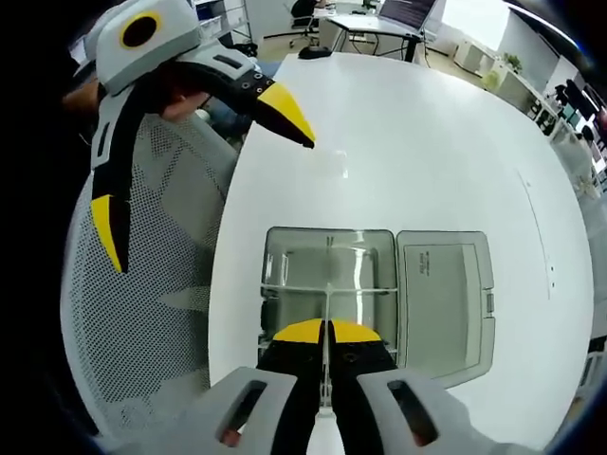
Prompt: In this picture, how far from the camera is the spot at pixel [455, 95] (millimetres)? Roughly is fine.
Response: 376 millimeters

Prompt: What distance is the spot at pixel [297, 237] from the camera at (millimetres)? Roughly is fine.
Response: 193 millimeters

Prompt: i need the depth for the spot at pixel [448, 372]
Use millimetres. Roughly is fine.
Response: 130 millimeters

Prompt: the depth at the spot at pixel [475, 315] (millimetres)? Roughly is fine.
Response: 153 millimeters

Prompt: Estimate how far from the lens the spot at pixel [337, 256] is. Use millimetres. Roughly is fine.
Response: 215 millimeters

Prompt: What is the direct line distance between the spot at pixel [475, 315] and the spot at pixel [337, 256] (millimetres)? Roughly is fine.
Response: 174 millimeters

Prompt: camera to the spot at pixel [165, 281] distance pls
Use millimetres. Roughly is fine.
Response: 168 millimeters

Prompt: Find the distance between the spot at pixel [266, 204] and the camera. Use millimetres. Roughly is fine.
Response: 243 millimeters

